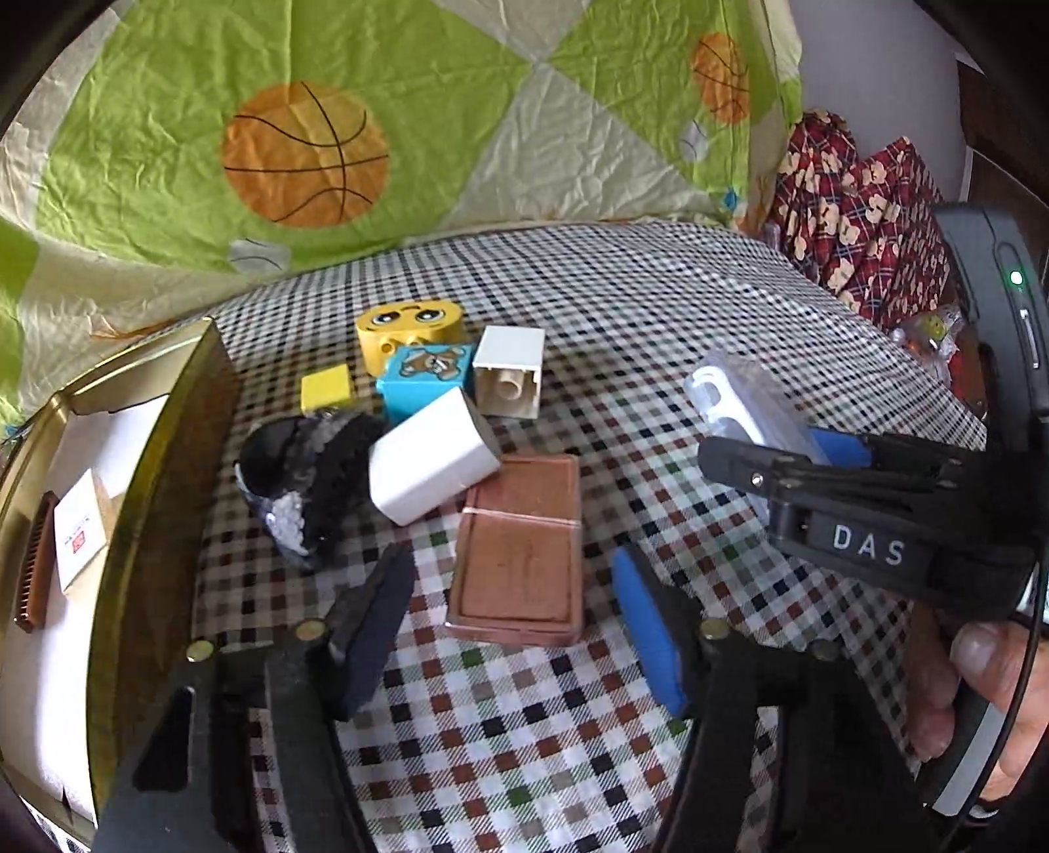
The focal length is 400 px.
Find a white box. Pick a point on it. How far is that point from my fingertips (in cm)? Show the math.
Where the fingertips would meet: pixel (512, 552), depth ≈ 13.1 cm
White box: pixel (508, 362), depth ≈ 18.1 cm
Ahead = object depth - fingertip depth = 18.1 - 13.1 = 5.0 cm
Right of the fingertips ≈ -0.2 cm
Down from the fingertips ≈ -7.4 cm
Straight-line distance = √(ahead² + right² + down²) = √(5.0² + (-0.2)² + (-7.4)²) = 8.9 cm
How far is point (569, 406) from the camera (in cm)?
20.6
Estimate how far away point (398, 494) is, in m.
0.139
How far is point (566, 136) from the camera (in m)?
0.340
